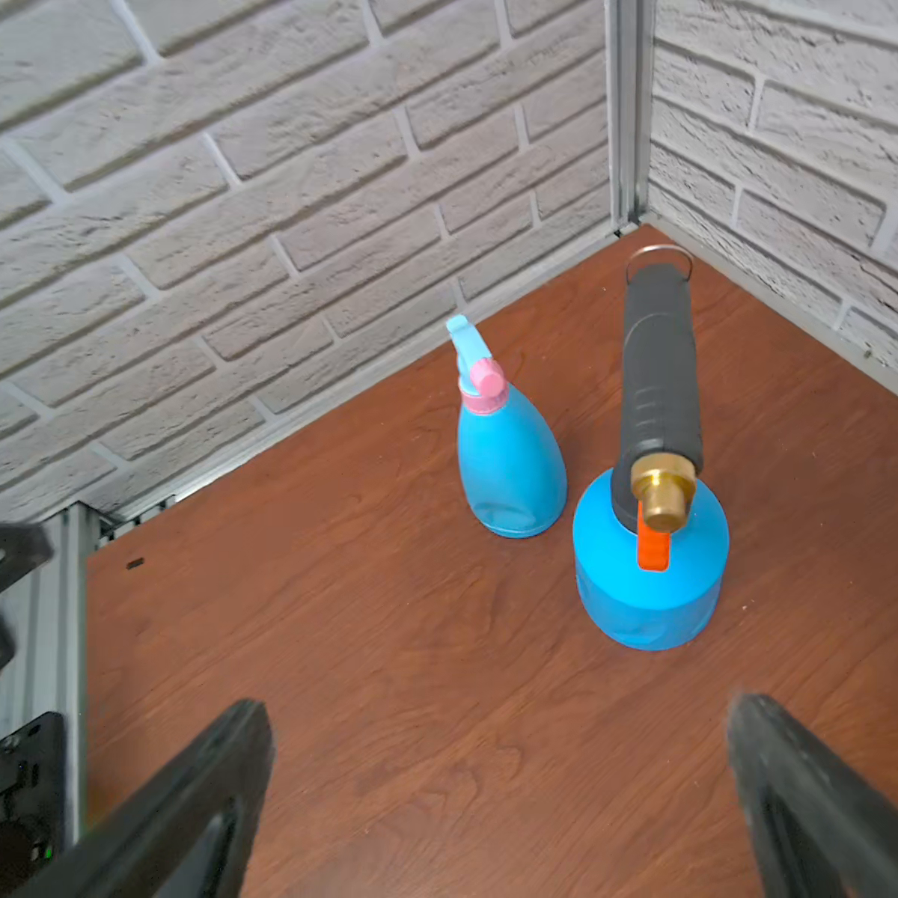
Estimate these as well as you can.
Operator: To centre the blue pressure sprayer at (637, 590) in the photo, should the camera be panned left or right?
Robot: Right
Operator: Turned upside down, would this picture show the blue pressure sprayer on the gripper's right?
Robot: No
